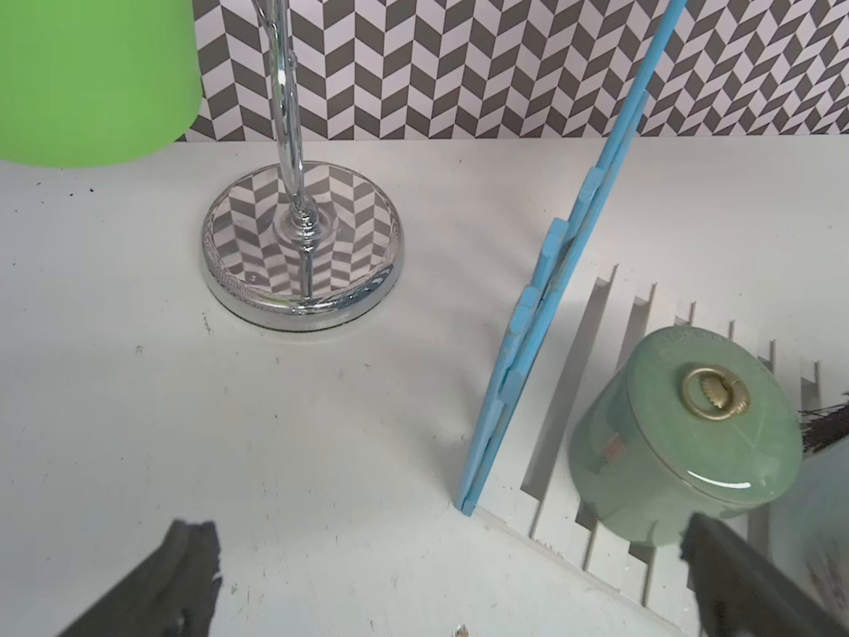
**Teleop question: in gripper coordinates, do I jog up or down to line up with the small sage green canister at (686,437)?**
down

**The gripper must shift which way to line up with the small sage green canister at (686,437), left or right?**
right

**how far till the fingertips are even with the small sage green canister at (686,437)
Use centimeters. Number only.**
9.9

